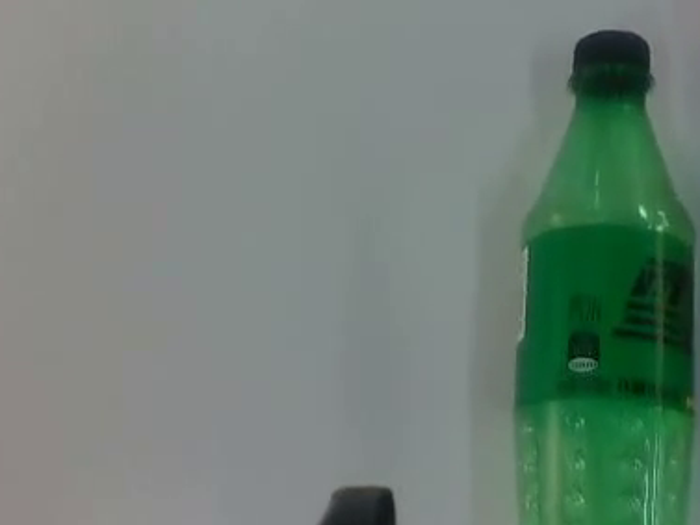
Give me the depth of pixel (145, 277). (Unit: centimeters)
Close to 44.5 centimeters.
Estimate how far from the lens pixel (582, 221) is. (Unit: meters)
Pixel (582, 221) sits about 0.375 meters away.
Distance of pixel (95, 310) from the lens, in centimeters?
About 44.3 centimeters from the camera.
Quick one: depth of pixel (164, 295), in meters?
The camera is 0.442 meters from pixel (164, 295).
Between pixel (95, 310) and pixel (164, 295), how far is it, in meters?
Around 0.026 meters.
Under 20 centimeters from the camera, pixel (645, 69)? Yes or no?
No.
